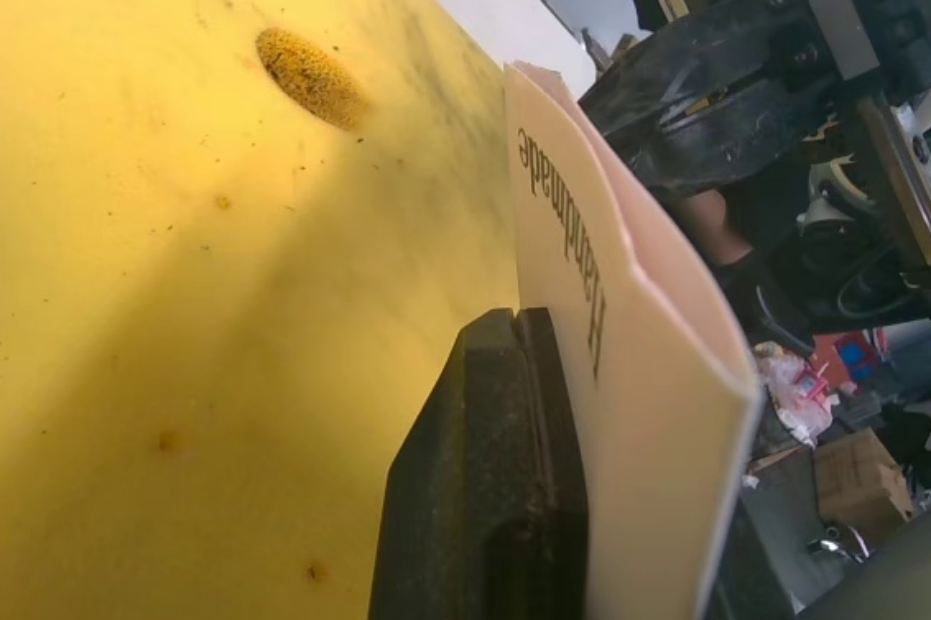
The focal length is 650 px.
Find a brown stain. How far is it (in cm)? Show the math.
Pixel: (313, 78)
Endpoints: (256, 41), (367, 115)
Size in pixels = √((367 − 256)² + (115 − 41)²) = 133 px
Real size ≈ 4.2 cm
Depth = focal length × real size / size in pixels = 650 × 4.2 / 133 = 20.5 cm
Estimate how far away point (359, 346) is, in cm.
16.3
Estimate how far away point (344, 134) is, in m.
0.207
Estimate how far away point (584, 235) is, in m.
0.066
